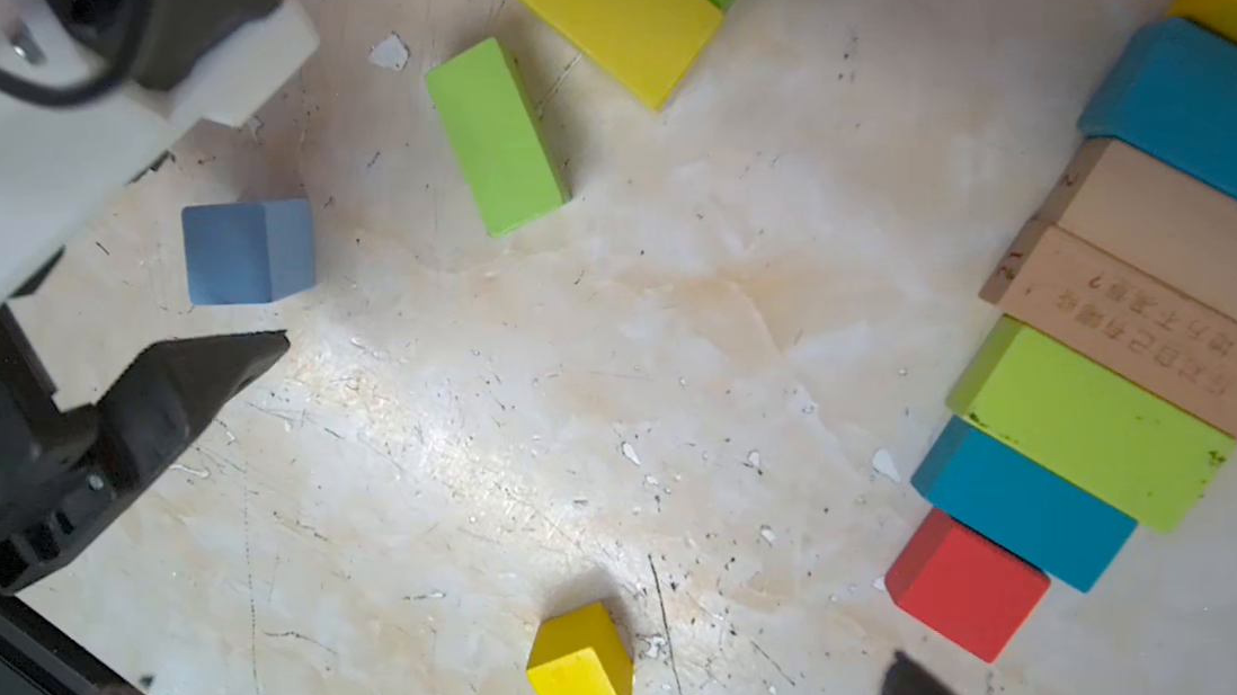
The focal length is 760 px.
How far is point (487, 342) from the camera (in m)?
0.26
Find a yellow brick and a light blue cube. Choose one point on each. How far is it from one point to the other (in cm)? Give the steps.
Yellow brick: pixel (577, 659), depth ≈ 24.0 cm
Light blue cube: pixel (247, 241), depth ≈ 23.9 cm
Difference across the image ≈ 16.1 cm
Depth difference = 24.0 - 23.9 = 0.1 cm
Distance = √(difference across the image² + depth difference²) = √(16.1² + 0.1²) = 16.1 cm
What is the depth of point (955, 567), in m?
0.22
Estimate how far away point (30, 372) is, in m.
0.15
